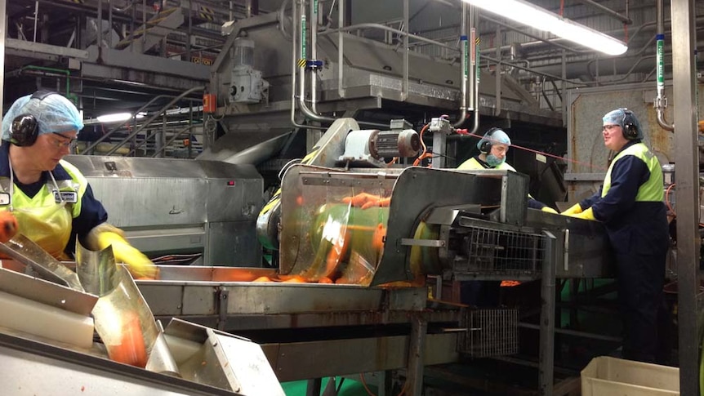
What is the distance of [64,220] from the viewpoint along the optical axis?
266 centimetres

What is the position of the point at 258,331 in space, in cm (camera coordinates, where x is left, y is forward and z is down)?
(36, 247, 52)

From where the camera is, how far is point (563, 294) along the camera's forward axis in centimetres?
698

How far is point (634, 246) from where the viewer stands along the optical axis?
387 cm

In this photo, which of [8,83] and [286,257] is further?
[8,83]

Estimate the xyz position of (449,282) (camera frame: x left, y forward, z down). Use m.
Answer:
(-0.52, 3.41, 0.45)

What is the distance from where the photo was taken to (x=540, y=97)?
39.3ft

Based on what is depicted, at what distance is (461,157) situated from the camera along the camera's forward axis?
7.74 m

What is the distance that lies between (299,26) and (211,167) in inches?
59.0

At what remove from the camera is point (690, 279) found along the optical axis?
291 centimetres

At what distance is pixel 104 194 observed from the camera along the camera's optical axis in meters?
4.91

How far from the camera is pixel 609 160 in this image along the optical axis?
17.8 feet

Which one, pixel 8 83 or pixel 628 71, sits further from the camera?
pixel 628 71

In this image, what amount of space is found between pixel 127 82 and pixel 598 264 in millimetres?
5253

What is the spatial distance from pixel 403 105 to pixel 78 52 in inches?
124

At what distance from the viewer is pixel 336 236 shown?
10.1 ft

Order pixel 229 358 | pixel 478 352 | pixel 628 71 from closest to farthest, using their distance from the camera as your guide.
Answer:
pixel 229 358, pixel 478 352, pixel 628 71

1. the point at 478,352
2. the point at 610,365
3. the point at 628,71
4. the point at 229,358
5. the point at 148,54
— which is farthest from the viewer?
the point at 628,71

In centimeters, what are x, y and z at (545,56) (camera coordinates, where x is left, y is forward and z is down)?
(-334, 1102, -243)

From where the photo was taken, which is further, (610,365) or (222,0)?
(222,0)

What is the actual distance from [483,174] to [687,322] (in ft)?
3.76

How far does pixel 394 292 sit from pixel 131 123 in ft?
27.3

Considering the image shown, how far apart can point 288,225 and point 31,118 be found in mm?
1301
